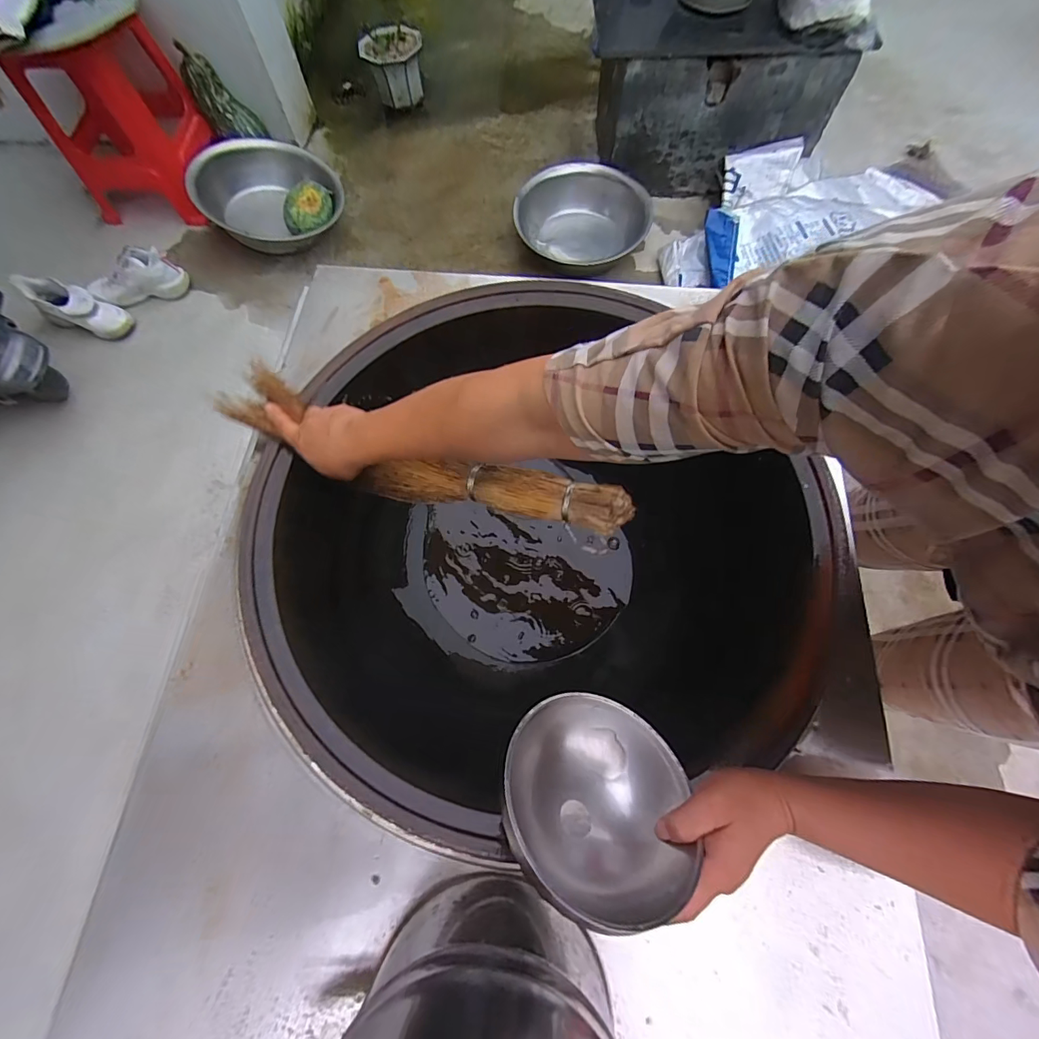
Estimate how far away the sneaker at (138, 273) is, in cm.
139.3
